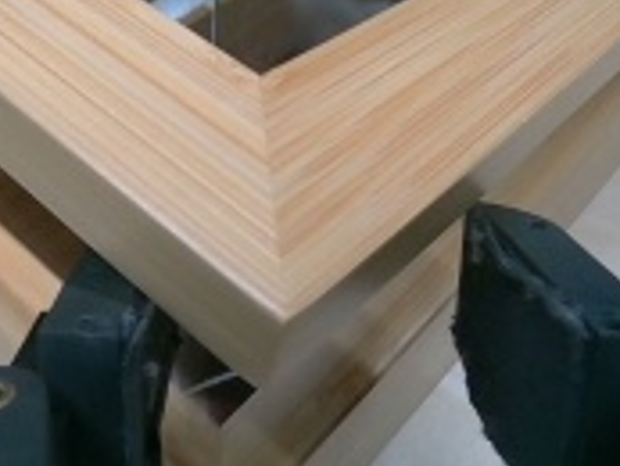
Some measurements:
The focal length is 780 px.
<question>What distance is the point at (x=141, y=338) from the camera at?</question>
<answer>0.074 meters</answer>
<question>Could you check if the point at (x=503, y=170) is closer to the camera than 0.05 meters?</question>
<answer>Nope</answer>
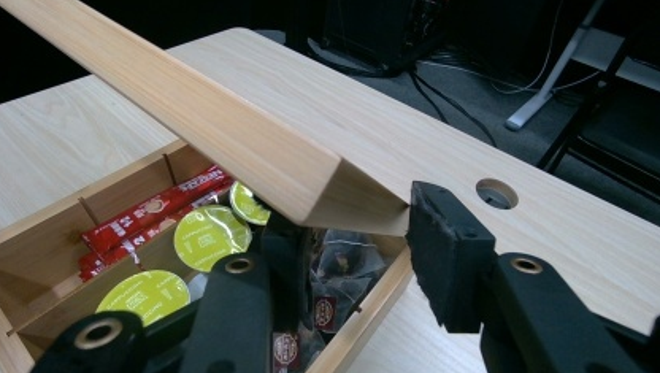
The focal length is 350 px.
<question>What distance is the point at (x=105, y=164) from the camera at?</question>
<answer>0.384 meters</answer>
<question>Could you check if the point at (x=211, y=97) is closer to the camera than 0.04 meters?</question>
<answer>Nope</answer>
